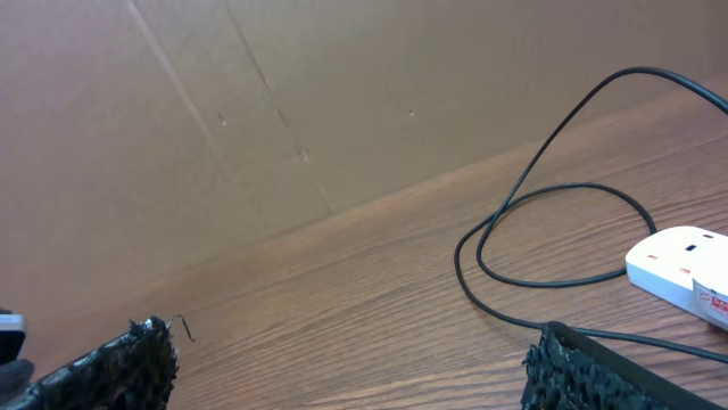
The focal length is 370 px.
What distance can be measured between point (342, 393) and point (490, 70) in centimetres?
47.8

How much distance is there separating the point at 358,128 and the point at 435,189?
158mm

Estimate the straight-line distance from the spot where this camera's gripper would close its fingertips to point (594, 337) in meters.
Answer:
0.251

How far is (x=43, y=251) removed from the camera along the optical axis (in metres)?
0.766

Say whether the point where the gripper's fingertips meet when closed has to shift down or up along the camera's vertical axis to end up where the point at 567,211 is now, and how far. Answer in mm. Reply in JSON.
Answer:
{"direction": "up", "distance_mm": 26}

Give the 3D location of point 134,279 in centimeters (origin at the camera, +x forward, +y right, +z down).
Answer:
(77.6, -47.9, 16.1)

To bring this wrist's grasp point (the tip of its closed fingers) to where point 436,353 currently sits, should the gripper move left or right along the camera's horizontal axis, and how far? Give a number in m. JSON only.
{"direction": "right", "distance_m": 0.065}

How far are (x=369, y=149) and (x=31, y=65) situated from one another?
0.576 m

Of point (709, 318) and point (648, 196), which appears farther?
point (648, 196)

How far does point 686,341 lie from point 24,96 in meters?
0.923

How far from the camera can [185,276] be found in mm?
713

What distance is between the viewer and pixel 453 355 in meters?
0.305

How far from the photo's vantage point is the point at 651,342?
0.244 meters

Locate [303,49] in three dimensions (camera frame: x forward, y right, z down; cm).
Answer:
(56.0, -8.7, -23.4)

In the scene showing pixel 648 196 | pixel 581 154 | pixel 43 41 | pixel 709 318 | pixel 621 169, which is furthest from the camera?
pixel 43 41

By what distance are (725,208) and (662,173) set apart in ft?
0.266

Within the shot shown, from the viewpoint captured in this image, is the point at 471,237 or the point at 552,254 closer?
the point at 552,254

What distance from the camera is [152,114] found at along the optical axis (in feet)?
2.044

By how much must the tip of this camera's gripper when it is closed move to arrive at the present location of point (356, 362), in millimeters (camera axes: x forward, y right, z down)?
(248, -4, 114)

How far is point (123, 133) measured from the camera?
0.641 metres

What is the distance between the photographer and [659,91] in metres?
0.537

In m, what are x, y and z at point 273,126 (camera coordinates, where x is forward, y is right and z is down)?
(0.614, -0.145, -0.127)

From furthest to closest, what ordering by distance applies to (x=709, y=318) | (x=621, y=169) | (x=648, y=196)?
(x=621, y=169)
(x=648, y=196)
(x=709, y=318)

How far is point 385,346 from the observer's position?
34.5 centimetres

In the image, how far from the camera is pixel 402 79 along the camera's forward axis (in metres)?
0.565

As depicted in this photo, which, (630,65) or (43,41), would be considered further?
(43,41)

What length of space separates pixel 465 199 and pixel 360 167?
7.68 inches
